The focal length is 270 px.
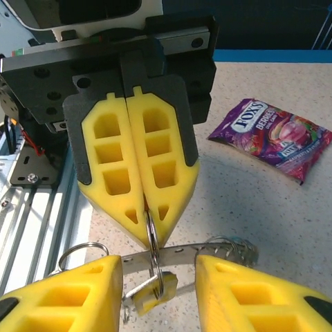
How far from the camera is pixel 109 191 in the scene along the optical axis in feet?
0.381

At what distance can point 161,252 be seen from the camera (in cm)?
11.0

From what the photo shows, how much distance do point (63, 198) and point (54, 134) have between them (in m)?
0.101

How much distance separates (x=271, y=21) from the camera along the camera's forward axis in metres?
0.622

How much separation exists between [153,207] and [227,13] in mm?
625

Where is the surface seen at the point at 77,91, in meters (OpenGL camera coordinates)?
(-0.044, 0.037, -0.132)

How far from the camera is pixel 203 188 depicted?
397mm

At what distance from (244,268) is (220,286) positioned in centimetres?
1.4

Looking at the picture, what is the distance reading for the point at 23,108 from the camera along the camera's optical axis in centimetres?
34.0

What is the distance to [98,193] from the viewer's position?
0.355ft

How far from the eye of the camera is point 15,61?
117 millimetres

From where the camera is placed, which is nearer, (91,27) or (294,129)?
(91,27)

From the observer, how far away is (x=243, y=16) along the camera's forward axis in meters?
0.610

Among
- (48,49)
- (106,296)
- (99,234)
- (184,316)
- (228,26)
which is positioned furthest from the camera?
(228,26)

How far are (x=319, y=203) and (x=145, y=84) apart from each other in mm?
367

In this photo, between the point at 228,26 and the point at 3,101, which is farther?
the point at 228,26

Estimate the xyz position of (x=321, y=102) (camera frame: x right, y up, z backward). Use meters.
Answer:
(0.303, 0.123, -0.536)
